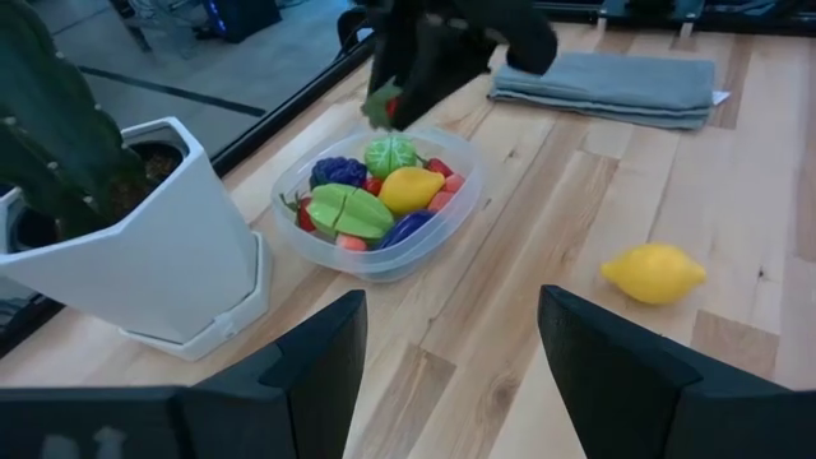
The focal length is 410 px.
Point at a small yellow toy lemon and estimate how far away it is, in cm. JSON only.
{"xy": [655, 273], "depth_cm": 28.1}
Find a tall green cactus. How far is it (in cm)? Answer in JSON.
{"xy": [72, 166], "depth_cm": 23.5}
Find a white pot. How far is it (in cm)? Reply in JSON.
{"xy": [166, 273], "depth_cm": 26.7}
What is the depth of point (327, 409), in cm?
7.4
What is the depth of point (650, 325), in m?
0.288
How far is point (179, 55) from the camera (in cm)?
314.8
